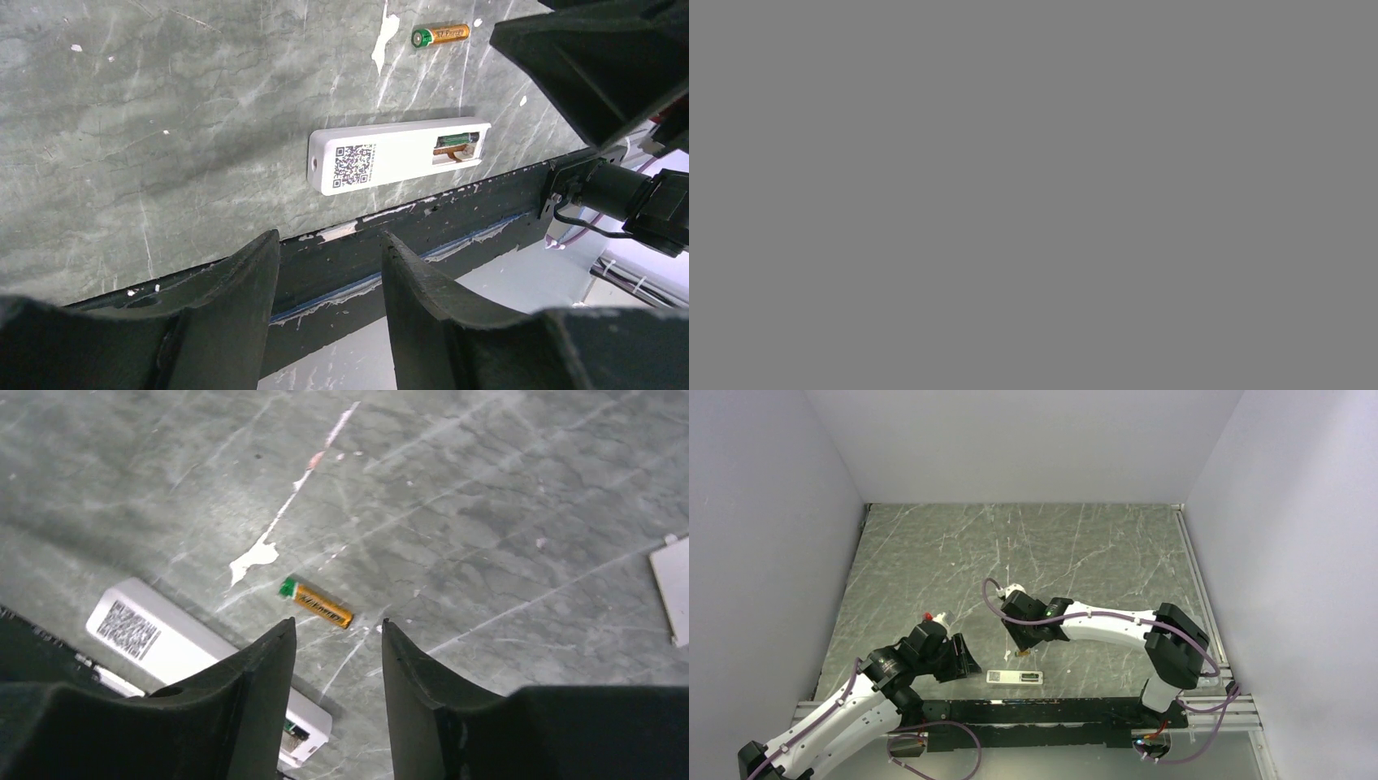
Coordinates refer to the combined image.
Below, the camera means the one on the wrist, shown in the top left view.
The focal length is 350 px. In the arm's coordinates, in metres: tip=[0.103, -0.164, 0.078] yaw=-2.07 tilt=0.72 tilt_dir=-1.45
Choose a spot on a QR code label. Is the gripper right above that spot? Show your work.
QR code label: at (354, 162)
Where the gripper would land: (260, 178)
Gap right in the image ≈ 0.050 m
Gap up in the image ≈ 0.007 m
Image right, in the arm's axes = (cos(yaw), sin(yaw)) = (cos(-2.07), sin(-2.07)) = (-0.479, -0.878)
Image up, in the arm's axes = (-sin(yaw), cos(yaw)) = (0.878, -0.479)
Move = gap right × image right + gap up × image up = 0.050 × (-0.479, -0.878) + 0.007 × (0.878, -0.479) = (-0.018, -0.047) m
Target = tip + move = (0.103, -0.164) + (-0.018, -0.047) = (0.085, -0.211) m
Distance to move = √((-0.018)² + (-0.047)²) = 0.050 m
Lined up (within 0.02 m)? 0.050 ≥ 0.02, so no
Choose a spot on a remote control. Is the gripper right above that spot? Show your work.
Remote control: at (390, 159)
Where the gripper would land: (260, 178)
Gap right in the image ≈ 0.077 m
Gap up in the image ≈ 0.002 m
Image right, in the arm's axes = (cos(yaw), sin(yaw)) = (cos(-2.07), sin(-2.07)) = (-0.479, -0.878)
Image up, in the arm's axes = (-sin(yaw), cos(yaw)) = (0.878, -0.479)
Move = gap right × image right + gap up × image up = 0.077 × (-0.479, -0.878) + 0.002 × (0.878, -0.479) = (-0.035, -0.069) m
Target = tip + move = (0.103, -0.164) + (-0.035, -0.069) = (0.068, -0.233) m
Distance to move = √((-0.035)² + (-0.069)²) = 0.077 m
Lined up (within 0.02 m)? 0.077 ≥ 0.02, so no
